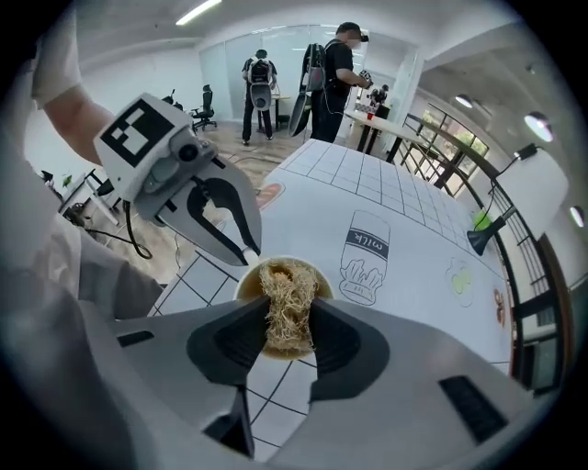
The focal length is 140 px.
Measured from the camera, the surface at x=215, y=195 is 153 millimetres away.
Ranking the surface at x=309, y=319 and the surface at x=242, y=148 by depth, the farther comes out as the surface at x=242, y=148.
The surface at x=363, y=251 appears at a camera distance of 236 millimetres.
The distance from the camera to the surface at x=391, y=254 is 232 millimetres.
